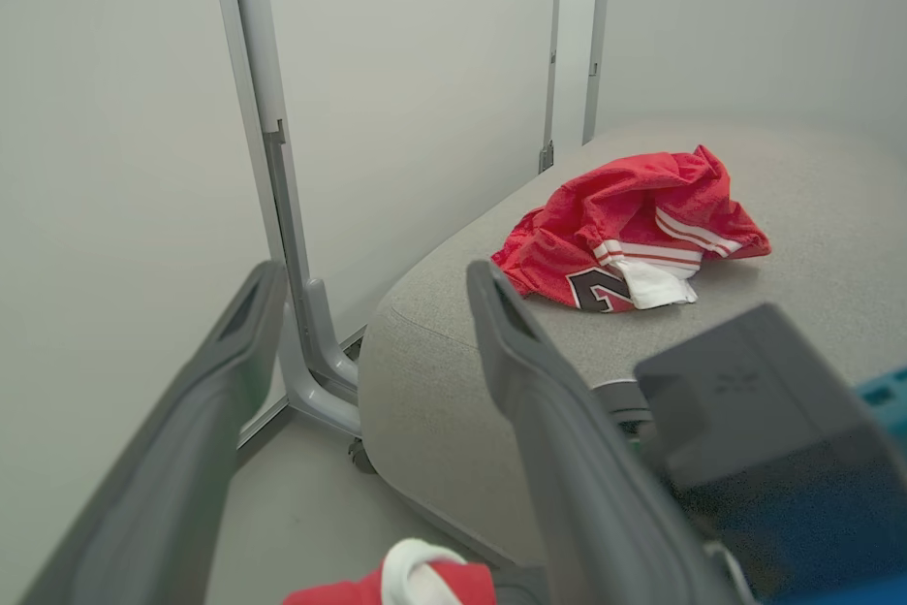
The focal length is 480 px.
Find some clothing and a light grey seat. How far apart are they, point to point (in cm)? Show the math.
Clothing: pixel (609, 247), depth ≈ 39.6 cm
Light grey seat: pixel (862, 273), depth ≈ 41.6 cm
Offset in the image plane ≈ 25.1 cm
Depth offset = 41.6 - 39.6 = 2.0 cm
Total distance = √(offset in the image plane² + depth offset²) = √(25.1² + 2.0²) = 25.2 cm
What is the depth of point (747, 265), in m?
0.447
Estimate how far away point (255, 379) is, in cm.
8.2
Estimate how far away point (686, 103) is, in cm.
123.3
